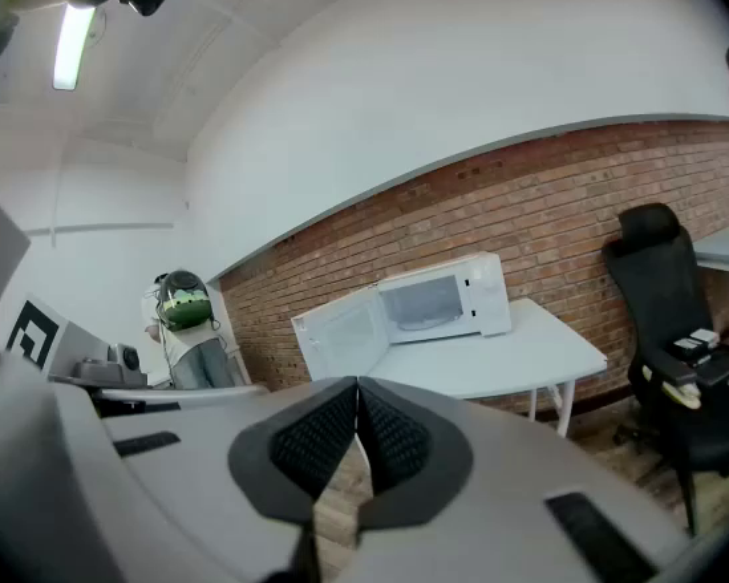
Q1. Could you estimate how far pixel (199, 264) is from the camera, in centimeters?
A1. 184.8 cm.

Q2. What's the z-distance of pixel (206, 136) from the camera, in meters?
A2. That's 1.454 m.

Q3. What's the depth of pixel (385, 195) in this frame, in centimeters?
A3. Estimated at 99.5 cm.

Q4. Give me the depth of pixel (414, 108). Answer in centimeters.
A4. Roughly 70.1 cm.

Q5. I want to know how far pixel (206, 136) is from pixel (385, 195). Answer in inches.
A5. Looks like 87.6 in.

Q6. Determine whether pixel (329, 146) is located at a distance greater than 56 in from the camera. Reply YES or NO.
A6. NO.

